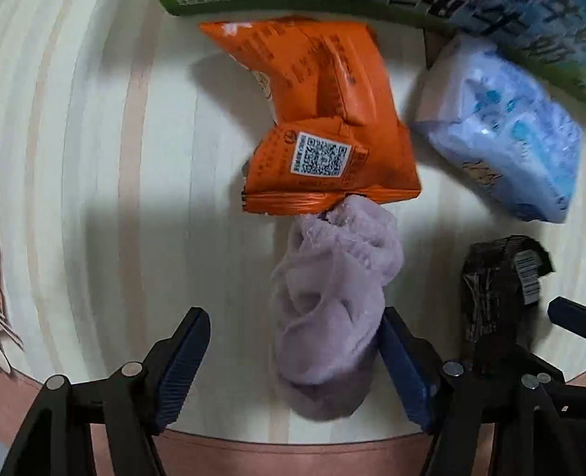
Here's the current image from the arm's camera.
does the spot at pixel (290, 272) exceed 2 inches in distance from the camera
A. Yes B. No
A
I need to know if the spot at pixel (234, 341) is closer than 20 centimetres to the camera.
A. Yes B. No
A
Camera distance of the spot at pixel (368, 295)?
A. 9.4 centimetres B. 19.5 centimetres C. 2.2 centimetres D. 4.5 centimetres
A
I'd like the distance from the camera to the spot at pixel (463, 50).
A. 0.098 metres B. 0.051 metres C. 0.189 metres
A
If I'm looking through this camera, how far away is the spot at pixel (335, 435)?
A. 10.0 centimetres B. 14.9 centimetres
B
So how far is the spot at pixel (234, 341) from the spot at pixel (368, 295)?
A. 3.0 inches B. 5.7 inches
A
